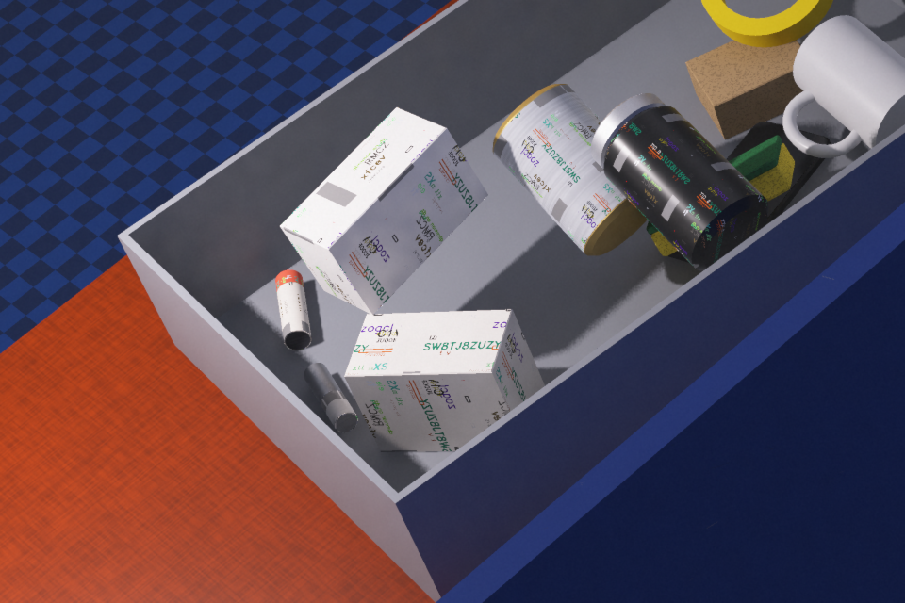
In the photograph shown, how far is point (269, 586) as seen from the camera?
7.579 ft

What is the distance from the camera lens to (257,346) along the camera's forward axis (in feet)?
8.162

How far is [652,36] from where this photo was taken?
2.602 metres

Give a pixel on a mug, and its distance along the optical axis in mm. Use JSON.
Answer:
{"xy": [847, 86], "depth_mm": 2391}

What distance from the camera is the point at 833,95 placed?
7.883ft

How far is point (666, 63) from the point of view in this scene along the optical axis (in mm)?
2573

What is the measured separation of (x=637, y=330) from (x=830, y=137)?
0.327 metres

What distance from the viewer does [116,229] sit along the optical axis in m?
3.744

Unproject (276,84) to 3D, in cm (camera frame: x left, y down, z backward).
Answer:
(20.6, -25.4, -384.2)

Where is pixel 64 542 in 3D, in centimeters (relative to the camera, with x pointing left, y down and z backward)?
(28.4, 17.6, -240.6)

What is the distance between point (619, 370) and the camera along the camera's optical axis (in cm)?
221.3

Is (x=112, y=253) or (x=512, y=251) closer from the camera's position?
(x=512, y=251)

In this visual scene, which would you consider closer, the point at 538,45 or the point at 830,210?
the point at 830,210

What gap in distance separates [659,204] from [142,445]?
0.456m

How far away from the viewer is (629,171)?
7.461 feet

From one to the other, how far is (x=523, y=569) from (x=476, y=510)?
593mm

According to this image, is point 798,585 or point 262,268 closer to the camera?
point 798,585

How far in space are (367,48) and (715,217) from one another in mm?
1646
